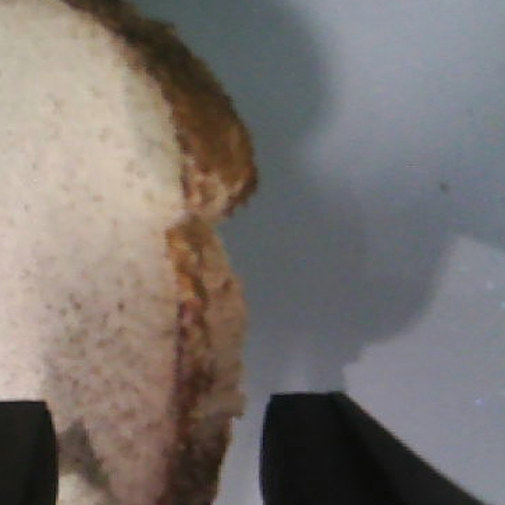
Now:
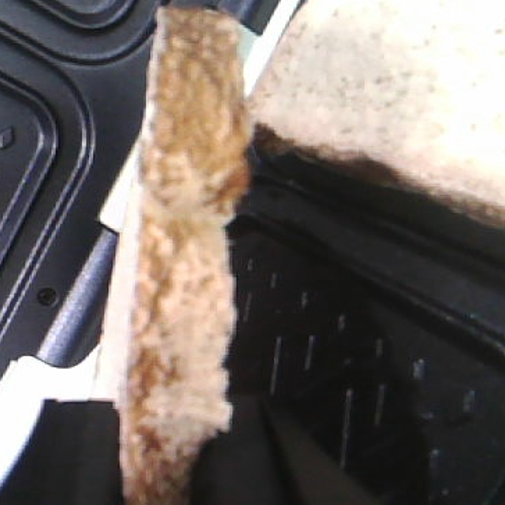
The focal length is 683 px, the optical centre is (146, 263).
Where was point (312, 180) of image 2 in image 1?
out of view
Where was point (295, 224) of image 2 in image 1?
out of view
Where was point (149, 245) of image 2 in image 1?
moved
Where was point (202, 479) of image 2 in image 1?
on the gripper
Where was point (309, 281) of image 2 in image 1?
out of view
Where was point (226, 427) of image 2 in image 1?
moved
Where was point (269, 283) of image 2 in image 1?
out of view
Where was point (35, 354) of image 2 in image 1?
out of view
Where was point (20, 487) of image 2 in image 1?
on the gripper
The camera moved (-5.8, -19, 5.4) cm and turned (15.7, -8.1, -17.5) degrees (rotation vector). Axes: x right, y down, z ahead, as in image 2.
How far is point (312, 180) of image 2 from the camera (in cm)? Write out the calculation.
In image 1: out of view, so can't triangulate
Depth ≈ 18.3 cm
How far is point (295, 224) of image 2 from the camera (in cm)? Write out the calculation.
In image 1: out of view, so can't triangulate
Depth ≈ 18.6 cm
